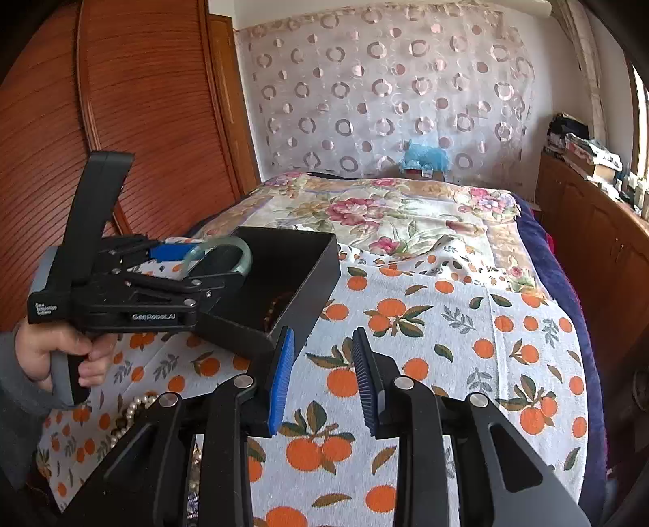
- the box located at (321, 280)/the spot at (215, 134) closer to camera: box located at (321, 280)
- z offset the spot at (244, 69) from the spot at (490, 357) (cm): 142.1
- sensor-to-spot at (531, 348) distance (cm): 16.3
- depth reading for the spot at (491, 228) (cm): 82.3
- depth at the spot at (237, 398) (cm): 6.8
